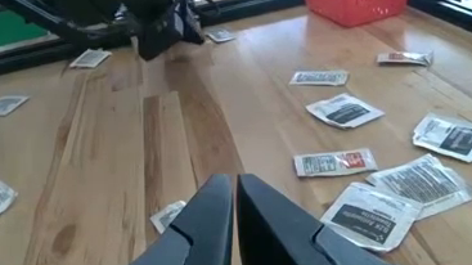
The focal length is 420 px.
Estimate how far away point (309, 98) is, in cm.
44.2
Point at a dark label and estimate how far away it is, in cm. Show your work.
Position in the image: (358, 219)
Endpoints: (338, 210), (388, 233)
Apparent size = √((388 − 338)² + (233 − 210)²) = 55 px
Real size ≈ 3.5 cm
Distance = focal length × real size ÷ apparent size = 420 × 3.5 ÷ 55 = 26.7 cm
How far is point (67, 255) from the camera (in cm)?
31.1
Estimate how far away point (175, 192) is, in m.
0.35
